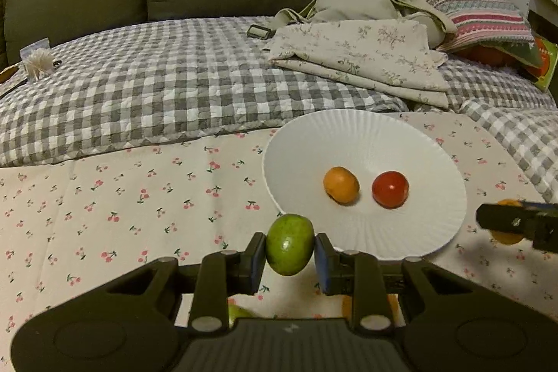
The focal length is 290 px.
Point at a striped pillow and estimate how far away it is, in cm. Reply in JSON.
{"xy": [481, 13], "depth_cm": 47.1}
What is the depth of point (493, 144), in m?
0.346
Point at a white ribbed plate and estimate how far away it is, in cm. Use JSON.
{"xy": [370, 143], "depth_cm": 34.0}
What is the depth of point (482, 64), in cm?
56.5
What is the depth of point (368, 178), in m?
0.319
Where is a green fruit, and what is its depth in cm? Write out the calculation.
Location: (291, 233)
Opposite edges: (288, 276), (291, 214)
Size in the image = √((291 − 288)² + (276 − 214)²) = 62 px
Physical size ≈ 3.2 cm
Distance from the camera = focal length × physical size ÷ size in the image = 290 × 3.2 ÷ 62 = 15.0 cm
